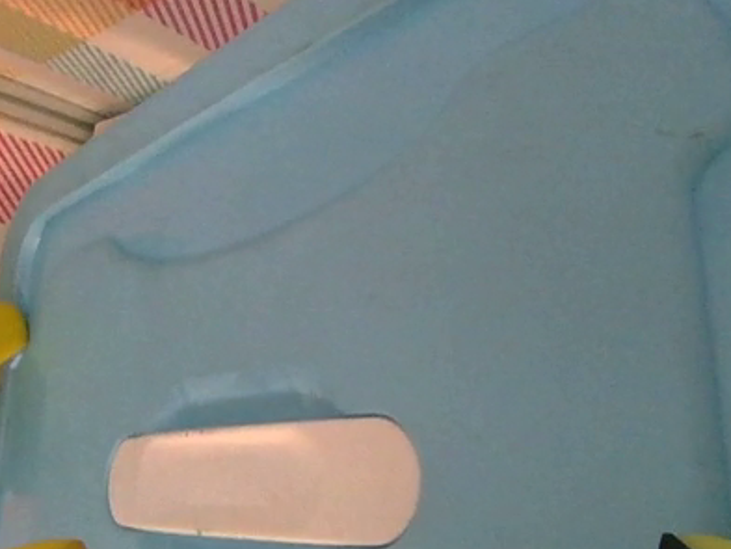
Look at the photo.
Tell me the distance between the camera and pixel (177, 21).
=> Roughly 20.5 in.
Is pixel (715, 75) more than 10 in from where the picture was taken? Return a boolean.
=> False
Which object lies further away from the lens, pixel (473, 348) or pixel (638, 395)?
=> Pixel (473, 348).
